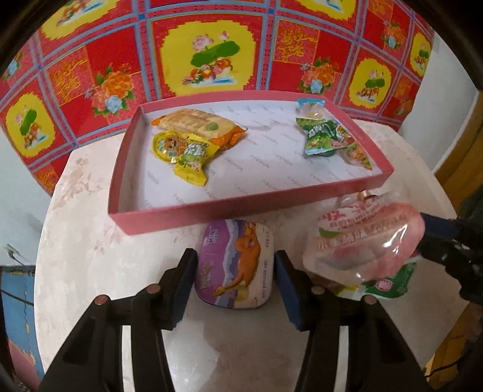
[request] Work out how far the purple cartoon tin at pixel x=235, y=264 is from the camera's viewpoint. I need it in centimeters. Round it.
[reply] 11
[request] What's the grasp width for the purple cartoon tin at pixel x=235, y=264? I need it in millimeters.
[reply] 47
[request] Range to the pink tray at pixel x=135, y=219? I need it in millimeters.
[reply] 114
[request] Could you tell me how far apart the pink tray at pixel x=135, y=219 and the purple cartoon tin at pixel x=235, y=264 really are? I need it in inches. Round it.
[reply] 3
